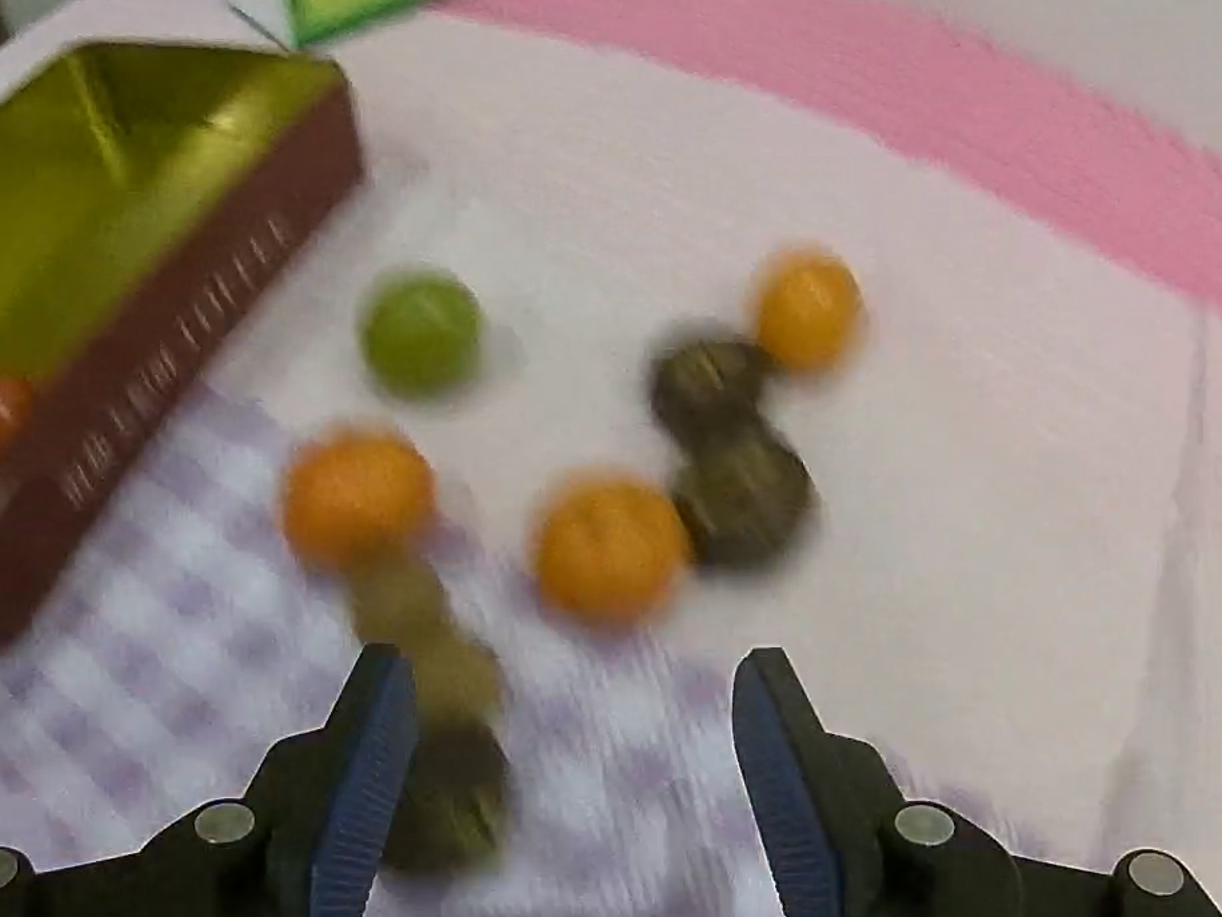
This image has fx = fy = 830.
**With the least rotation, the arm should get the tin @ (x=34, y=296) off the edge of the image. Should the camera yaw right or left?**
right

**If a depth map placed the dark fruit @ (x=450, y=800) at the distance where the green fruit @ (x=420, y=333) really is, would the mapped distance for the dark fruit @ (x=450, y=800) be too low or too high?**
too high

**Which has less clearance from the photo's top edge, the dark fruit @ (x=450, y=800) or the green fruit @ (x=420, y=333)?**
the green fruit

